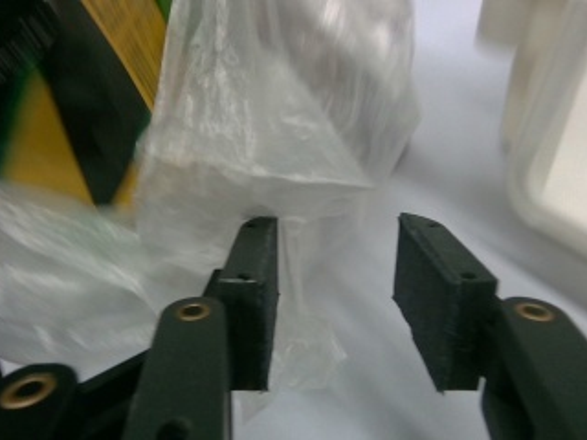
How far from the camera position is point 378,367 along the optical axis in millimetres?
122

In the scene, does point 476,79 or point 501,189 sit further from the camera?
point 476,79

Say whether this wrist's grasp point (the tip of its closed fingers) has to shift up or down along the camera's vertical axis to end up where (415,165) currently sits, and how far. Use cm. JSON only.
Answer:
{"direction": "up", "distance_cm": 3.0}

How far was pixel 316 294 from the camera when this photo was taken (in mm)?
138

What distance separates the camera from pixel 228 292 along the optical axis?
7.4 centimetres

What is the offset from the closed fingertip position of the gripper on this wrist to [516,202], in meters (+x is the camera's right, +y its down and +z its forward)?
(0.059, -0.012, 0.013)

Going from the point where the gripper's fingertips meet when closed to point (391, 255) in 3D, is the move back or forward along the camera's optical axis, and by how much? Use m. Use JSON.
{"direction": "forward", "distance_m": 0.034}

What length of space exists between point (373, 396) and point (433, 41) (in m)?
0.20

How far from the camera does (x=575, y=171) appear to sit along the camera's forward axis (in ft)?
0.50

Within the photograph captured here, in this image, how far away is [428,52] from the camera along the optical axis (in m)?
0.22

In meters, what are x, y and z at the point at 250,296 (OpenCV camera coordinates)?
(-0.008, 0.014, 0.073)

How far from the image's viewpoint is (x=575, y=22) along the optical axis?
95 millimetres

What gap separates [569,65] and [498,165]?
65 mm

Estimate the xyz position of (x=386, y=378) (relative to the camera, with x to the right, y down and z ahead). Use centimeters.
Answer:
(2.8, 4.8, 12.0)

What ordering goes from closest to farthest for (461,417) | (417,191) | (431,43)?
(461,417) → (417,191) → (431,43)

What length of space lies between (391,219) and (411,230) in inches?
2.50

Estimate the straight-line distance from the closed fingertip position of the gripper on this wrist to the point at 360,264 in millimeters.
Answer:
38

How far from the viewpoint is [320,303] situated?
0.14 metres

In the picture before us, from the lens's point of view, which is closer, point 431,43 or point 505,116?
point 505,116

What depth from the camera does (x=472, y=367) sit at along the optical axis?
0.07 m

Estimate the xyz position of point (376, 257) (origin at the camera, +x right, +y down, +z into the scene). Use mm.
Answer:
(31, 14, 146)

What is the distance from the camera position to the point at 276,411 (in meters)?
0.11

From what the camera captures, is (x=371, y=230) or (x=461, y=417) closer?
(x=461, y=417)

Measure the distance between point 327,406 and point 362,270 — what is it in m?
0.05

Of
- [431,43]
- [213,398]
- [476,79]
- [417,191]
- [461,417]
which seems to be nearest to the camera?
[213,398]

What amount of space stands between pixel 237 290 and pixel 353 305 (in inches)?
2.84

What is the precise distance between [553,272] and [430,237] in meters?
0.07
